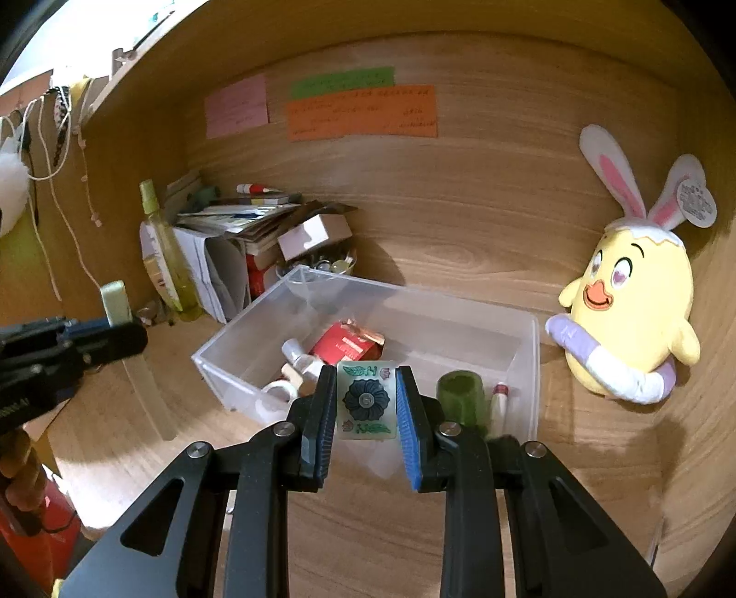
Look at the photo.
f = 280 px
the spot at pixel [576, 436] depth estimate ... 7.5 inches
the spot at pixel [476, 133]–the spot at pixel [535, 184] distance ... 3.5 inches
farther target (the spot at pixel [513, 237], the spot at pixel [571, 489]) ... the spot at pixel [513, 237]
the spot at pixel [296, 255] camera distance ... 13.9 inches
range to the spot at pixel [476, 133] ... 10.1 inches
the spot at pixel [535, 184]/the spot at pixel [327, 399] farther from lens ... the spot at pixel [535, 184]
